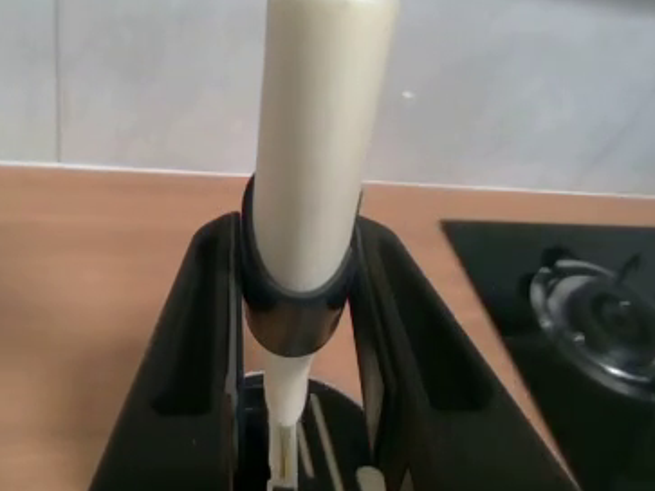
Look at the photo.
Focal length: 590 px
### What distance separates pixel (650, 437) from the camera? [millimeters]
The z-distance from the camera to pixel (650, 437) is 670 mm.

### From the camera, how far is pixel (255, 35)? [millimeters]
The range from the camera to pixel (255, 35) is 601 mm.

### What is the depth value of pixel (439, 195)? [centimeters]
The estimated depth of pixel (439, 195) from the camera is 84.9 cm.

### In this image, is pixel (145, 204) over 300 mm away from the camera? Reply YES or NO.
YES

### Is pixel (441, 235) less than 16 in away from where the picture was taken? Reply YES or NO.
NO

